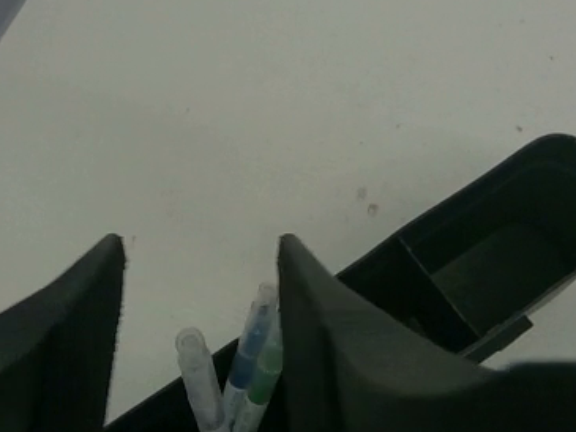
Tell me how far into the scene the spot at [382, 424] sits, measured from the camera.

6.5cm

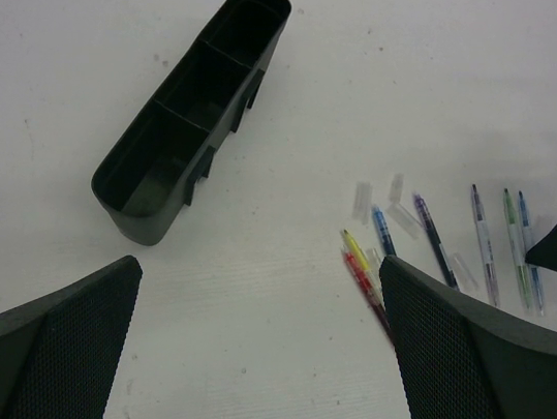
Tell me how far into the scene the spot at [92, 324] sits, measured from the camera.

11.1cm

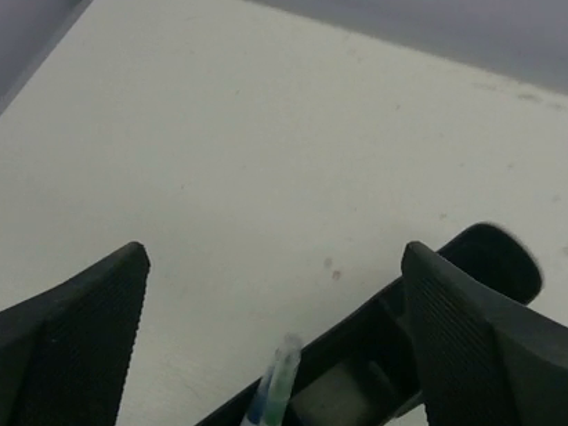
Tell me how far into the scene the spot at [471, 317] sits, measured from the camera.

9.6cm

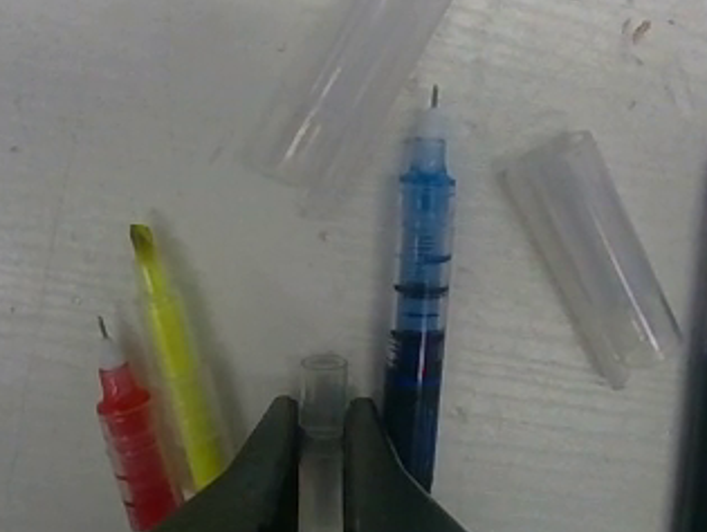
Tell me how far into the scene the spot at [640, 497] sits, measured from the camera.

15.9cm

